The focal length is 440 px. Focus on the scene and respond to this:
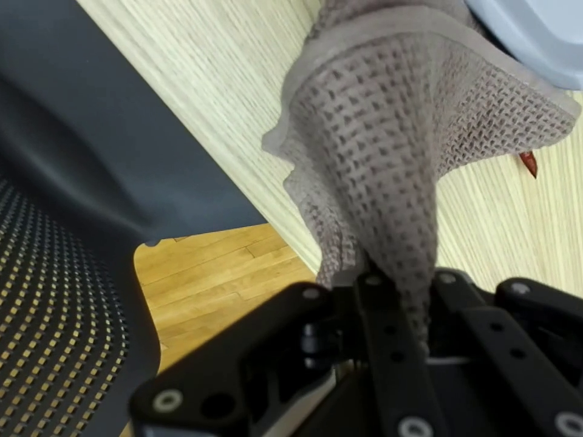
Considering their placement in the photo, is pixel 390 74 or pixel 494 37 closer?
pixel 390 74

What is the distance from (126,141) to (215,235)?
72.9 cm

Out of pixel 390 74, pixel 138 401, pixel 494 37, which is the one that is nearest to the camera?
pixel 138 401

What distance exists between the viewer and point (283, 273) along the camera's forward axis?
146.3 centimetres

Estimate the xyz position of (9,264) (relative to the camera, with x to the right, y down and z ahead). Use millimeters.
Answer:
(-318, 52, 511)

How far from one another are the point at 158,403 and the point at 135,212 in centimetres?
64.0

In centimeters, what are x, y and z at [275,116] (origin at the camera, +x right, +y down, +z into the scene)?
(-1.0, -6.1, 26.6)

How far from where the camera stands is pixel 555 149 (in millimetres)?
288

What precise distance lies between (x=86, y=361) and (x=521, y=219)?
48.8 cm

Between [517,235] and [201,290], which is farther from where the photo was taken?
[201,290]

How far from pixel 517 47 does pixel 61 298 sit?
54.2cm

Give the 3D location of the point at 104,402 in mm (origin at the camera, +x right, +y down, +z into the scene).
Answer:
(-216, 212, 522)

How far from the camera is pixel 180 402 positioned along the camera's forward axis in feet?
0.278

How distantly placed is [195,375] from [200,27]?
194 mm

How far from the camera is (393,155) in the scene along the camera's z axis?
0.420 ft

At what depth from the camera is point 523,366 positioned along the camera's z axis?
0.273 feet

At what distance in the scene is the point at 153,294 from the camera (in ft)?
4.987

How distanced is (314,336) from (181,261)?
134.7cm

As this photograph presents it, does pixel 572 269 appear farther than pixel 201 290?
No

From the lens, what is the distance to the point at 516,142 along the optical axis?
0.241 metres

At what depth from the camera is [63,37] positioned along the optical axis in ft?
1.719

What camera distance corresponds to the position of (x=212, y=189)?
0.663 meters

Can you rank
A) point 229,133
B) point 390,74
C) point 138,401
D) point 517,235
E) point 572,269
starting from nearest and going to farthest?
1. point 138,401
2. point 390,74
3. point 229,133
4. point 517,235
5. point 572,269
